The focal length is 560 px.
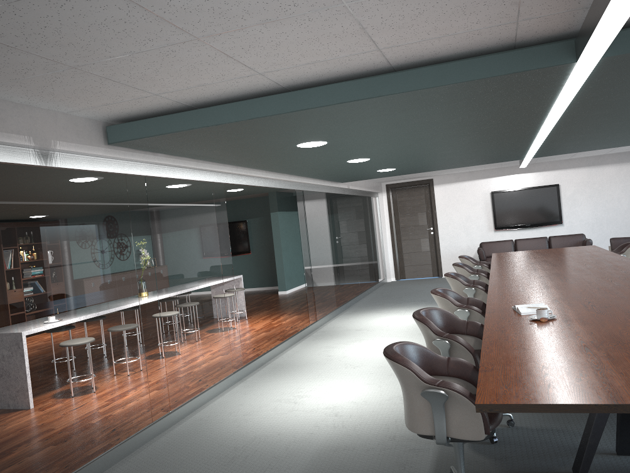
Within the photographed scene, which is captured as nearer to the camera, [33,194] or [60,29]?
[60,29]

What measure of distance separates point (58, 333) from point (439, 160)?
5.01 meters

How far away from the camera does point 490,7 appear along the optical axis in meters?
2.31

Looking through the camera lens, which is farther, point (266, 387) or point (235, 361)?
point (235, 361)

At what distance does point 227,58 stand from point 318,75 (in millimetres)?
640

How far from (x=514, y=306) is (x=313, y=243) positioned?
14.4ft

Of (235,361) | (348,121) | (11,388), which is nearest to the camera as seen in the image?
(11,388)

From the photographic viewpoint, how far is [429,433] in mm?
2443

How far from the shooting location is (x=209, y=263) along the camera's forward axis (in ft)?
16.3

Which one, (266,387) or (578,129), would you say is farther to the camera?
(578,129)

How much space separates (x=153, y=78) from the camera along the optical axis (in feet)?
9.20

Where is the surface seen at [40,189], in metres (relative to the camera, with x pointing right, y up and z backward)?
(-1.57, 0.27, -3.19)

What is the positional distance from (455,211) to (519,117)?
7763mm

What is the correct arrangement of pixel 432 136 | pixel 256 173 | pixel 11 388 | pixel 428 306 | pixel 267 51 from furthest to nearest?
pixel 428 306
pixel 256 173
pixel 432 136
pixel 11 388
pixel 267 51

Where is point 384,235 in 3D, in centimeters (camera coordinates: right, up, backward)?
(152, 2, -1226)

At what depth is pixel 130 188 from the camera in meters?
3.98

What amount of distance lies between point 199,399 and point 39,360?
171 cm

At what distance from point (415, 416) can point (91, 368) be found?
2072 mm

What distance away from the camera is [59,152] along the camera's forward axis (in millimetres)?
3341

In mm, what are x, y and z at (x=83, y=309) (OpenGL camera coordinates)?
(-1426, -450, -3428)

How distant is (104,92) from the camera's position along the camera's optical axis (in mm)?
2960

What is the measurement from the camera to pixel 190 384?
448 centimetres

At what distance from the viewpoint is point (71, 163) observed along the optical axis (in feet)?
11.2
